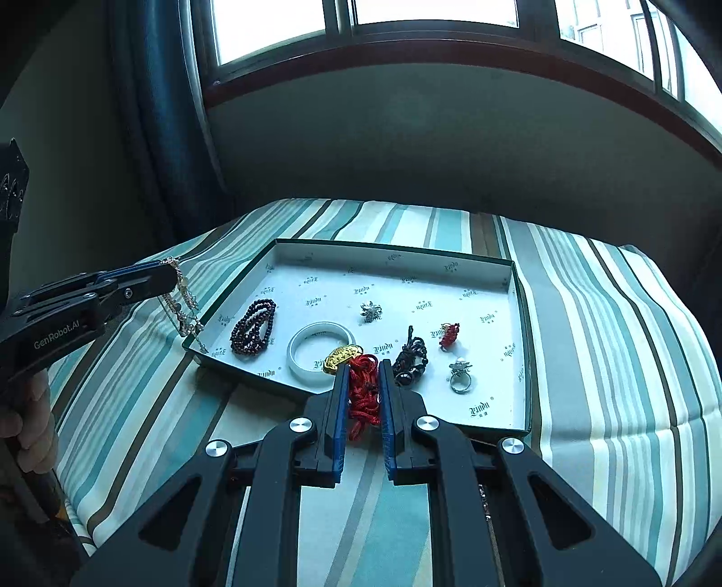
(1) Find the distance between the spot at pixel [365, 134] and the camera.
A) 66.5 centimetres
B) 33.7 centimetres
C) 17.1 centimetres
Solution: A) 66.5 centimetres
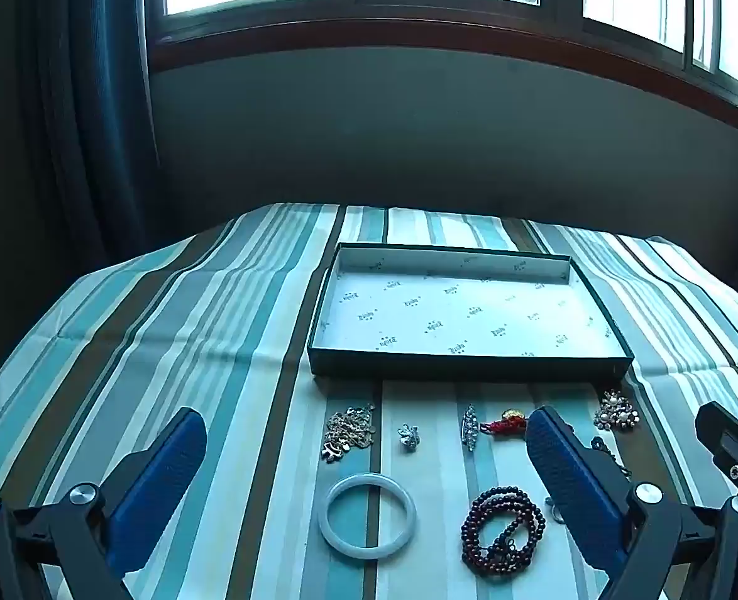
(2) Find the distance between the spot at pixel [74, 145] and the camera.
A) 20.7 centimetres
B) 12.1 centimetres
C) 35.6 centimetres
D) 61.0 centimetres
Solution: D) 61.0 centimetres
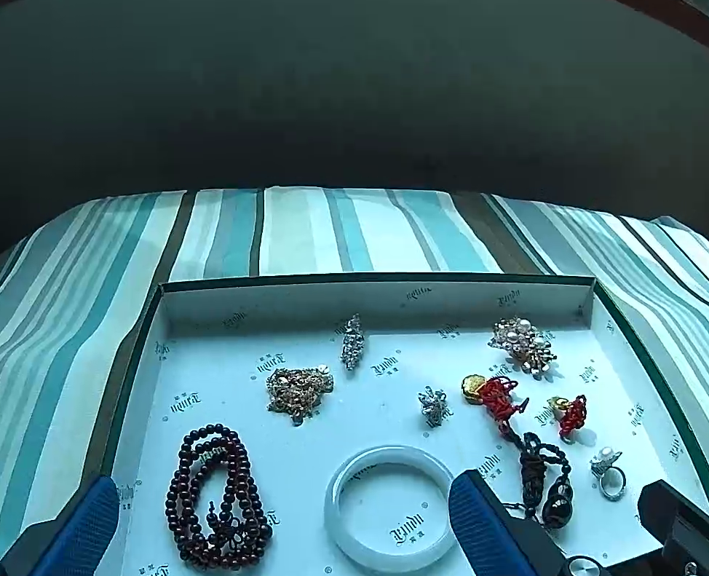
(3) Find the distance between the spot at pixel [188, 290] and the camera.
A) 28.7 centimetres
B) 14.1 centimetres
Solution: A) 28.7 centimetres
